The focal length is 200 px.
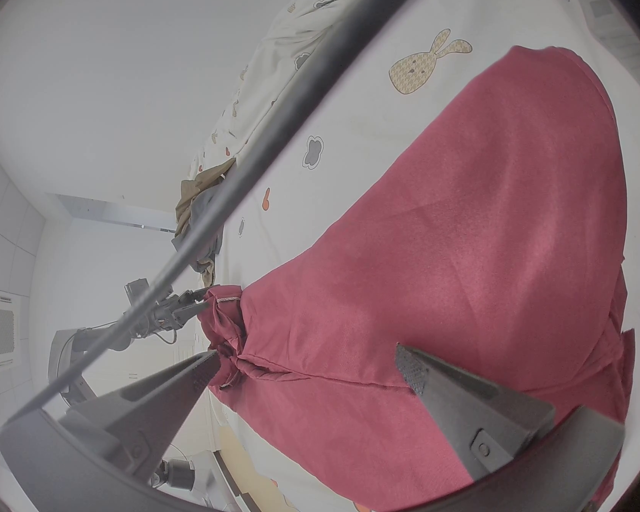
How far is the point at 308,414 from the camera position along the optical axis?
5.73 inches

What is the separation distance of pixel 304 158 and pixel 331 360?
245 mm

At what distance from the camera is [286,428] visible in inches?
6.74

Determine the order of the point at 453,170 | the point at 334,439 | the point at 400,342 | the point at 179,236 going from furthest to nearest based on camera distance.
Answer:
the point at 179,236, the point at 334,439, the point at 400,342, the point at 453,170

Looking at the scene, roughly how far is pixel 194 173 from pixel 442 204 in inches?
57.47

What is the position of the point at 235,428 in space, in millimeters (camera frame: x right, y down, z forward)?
(-201, 420, 361)

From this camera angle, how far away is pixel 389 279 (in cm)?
9.1

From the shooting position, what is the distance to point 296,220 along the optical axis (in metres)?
0.248

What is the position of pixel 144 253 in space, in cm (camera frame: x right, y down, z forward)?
(-281.5, -4.3, 249.8)

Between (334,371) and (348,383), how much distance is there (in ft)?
0.037

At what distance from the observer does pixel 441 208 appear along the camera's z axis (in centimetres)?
7.1

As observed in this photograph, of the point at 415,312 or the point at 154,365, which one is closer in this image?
the point at 415,312

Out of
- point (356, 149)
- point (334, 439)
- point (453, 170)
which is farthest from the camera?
point (356, 149)

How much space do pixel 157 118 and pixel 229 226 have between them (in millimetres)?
1078

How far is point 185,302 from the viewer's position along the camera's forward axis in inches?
14.19

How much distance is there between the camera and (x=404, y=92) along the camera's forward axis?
13.6 cm

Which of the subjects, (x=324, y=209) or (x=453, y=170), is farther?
(x=324, y=209)

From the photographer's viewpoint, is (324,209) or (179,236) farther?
(179,236)

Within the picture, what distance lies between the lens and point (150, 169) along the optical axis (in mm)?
1211

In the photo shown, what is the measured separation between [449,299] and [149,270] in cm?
362.6

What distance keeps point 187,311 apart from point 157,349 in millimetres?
2717

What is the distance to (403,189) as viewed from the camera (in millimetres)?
86

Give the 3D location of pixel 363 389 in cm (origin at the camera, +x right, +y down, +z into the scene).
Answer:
(2.7, 7.9, 10.4)
